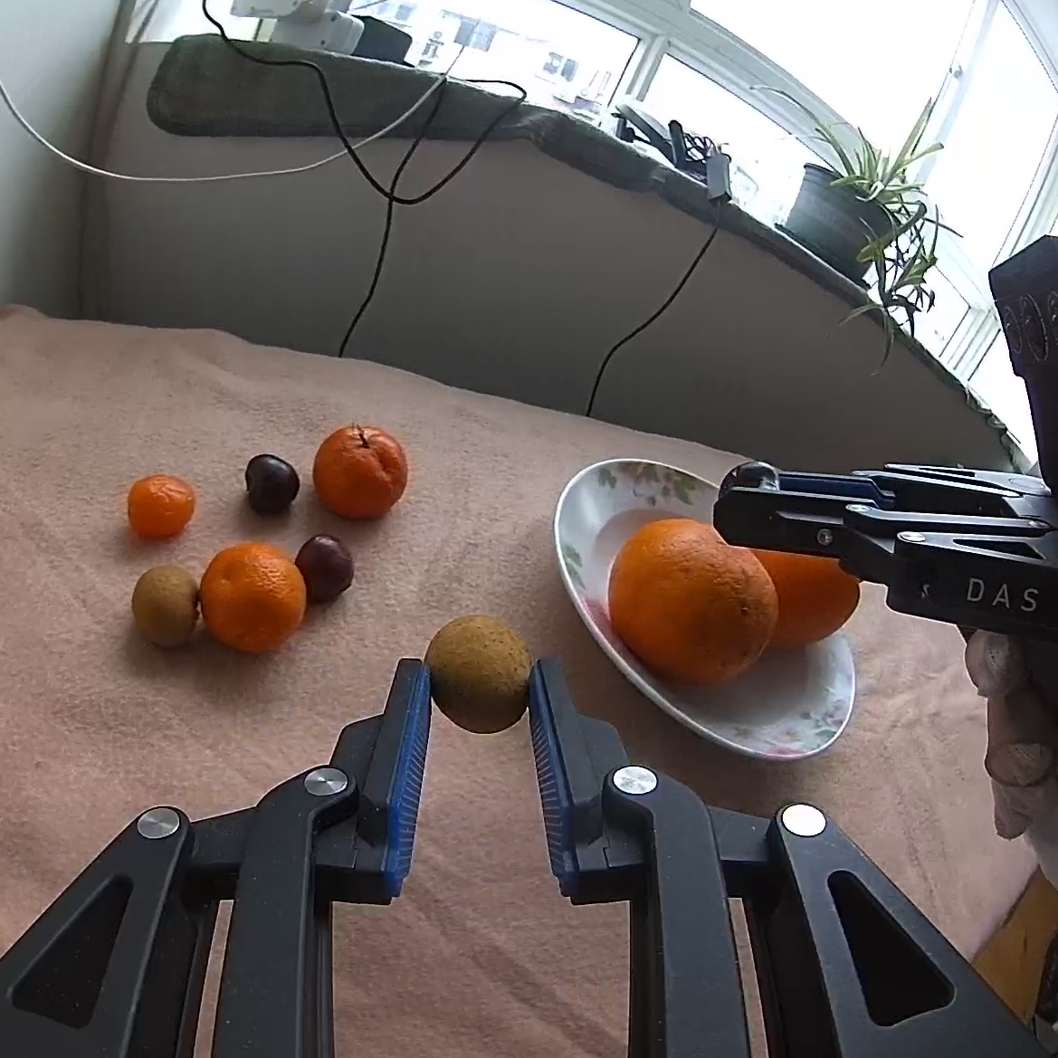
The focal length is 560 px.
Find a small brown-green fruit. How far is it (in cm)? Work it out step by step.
Position in the image: (478, 663)
Endpoints: (468, 615), (494, 732)
Apparent size = √((494 − 468)² + (732 − 615)²) = 120 px
Real size ≈ 2.8 cm
Distance from the camera = focal length × real size ÷ apparent size = 560 × 2.8 ÷ 120 = 13.1 cm
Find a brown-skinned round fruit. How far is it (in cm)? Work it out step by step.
Position in the image: (327, 565)
Endpoints: (314, 536), (337, 596)
Apparent size = √((337 − 314)² + (596 − 536)²) = 64 px
Real size ≈ 2.4 cm
Distance from the camera = focal length × real size ÷ apparent size = 560 × 2.4 ÷ 64 = 21.0 cm
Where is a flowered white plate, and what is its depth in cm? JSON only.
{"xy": [789, 704], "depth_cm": 22.2}
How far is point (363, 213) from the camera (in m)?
0.379
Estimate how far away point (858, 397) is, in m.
0.588
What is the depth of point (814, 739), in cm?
19.4
